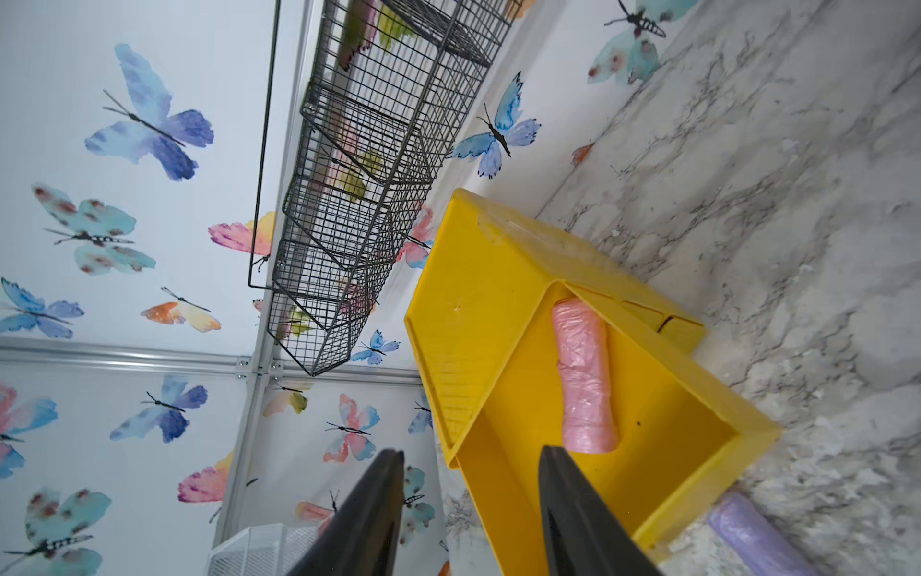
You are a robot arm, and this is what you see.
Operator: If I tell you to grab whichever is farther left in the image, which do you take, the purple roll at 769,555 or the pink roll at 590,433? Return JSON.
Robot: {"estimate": "the pink roll"}
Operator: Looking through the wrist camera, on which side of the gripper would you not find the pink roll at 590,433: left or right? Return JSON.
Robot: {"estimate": "left"}
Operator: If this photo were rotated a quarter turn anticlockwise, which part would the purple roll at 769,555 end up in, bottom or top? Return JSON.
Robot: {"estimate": "top"}
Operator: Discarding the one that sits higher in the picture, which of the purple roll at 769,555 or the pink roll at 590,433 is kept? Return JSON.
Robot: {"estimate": "the purple roll"}
